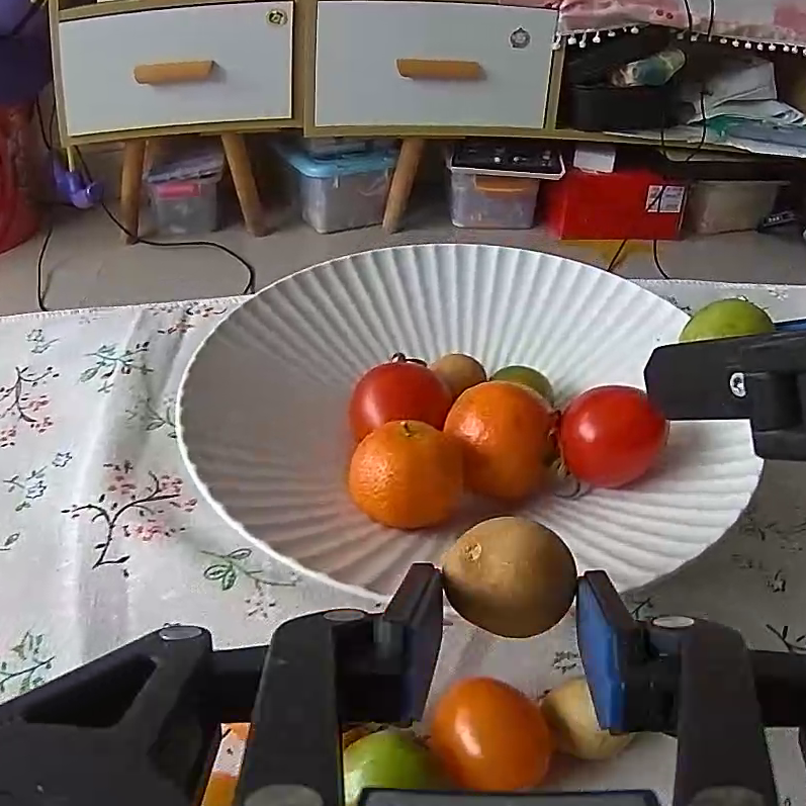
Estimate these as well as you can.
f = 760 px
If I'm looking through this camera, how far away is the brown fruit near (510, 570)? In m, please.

roughly 0.144 m

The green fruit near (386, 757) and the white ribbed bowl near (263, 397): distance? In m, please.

roughly 0.147 m

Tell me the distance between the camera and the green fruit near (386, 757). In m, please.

roughly 0.168 m

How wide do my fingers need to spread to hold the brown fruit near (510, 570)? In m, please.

roughly 0.026 m

